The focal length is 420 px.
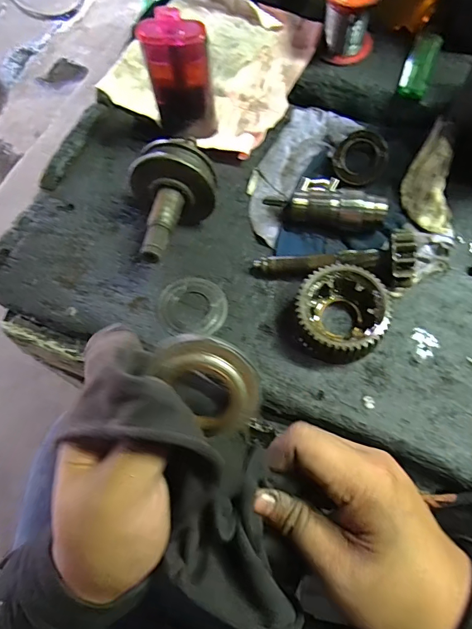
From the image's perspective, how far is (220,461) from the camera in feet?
0.543

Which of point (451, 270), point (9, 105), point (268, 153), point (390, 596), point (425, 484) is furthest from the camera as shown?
point (9, 105)

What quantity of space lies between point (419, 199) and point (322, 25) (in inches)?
7.71

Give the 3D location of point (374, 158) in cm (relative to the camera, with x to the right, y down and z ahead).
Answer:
(10.6, -11.9, 31.6)

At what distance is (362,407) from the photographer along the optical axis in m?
0.273

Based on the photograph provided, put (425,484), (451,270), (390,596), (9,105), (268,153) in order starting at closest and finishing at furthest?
(390,596), (425,484), (451,270), (268,153), (9,105)

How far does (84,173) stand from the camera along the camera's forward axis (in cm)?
35.2

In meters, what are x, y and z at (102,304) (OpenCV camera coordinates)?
(-0.099, -0.008, 0.312)

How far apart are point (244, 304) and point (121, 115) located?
0.210 m

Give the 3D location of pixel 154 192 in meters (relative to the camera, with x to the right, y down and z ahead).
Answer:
(-0.059, -0.090, 0.307)

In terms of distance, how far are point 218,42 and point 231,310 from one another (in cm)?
25.8

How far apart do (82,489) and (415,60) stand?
1.367ft

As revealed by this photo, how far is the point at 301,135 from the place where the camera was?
349mm

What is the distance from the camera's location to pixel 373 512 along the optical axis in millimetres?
177

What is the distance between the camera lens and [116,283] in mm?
322

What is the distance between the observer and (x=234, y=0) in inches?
15.69

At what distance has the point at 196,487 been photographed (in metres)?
0.176

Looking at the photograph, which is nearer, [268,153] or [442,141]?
[442,141]

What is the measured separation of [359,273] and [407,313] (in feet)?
0.171

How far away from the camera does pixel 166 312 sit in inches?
12.14

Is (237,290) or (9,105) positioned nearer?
(237,290)

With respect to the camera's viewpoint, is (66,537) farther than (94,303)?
No
